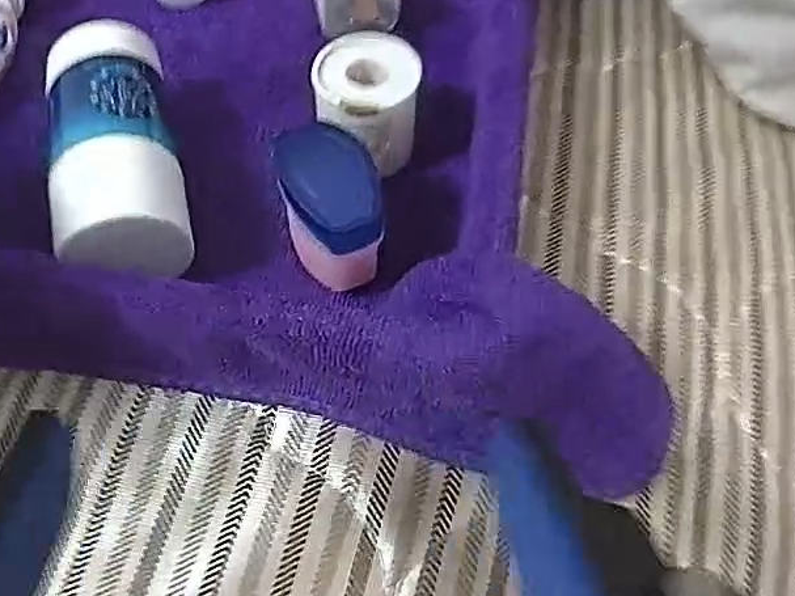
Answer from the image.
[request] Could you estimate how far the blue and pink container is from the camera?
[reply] about 19.1 cm
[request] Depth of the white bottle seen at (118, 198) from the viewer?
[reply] about 19.1 cm
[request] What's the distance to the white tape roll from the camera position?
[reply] about 22.0 cm
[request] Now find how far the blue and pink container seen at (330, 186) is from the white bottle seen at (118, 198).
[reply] about 5.1 cm
